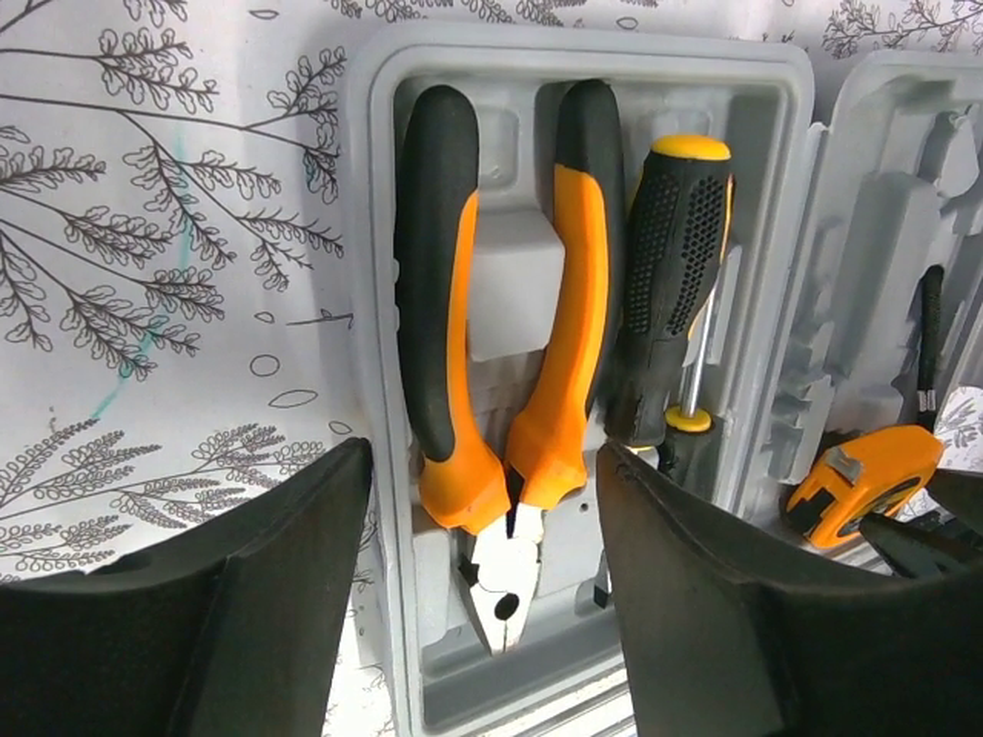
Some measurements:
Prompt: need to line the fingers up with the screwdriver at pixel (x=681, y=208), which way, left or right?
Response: Right

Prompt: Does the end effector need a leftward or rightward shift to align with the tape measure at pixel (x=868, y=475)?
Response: Right

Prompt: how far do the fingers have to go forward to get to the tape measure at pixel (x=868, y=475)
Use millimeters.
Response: 34 millimeters

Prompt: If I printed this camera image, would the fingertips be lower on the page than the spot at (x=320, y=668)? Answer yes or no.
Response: No

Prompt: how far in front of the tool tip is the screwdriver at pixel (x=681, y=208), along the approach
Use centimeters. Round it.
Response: 3 centimeters

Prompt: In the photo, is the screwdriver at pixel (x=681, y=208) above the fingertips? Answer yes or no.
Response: Yes

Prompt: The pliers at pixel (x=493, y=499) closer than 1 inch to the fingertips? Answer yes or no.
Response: Yes

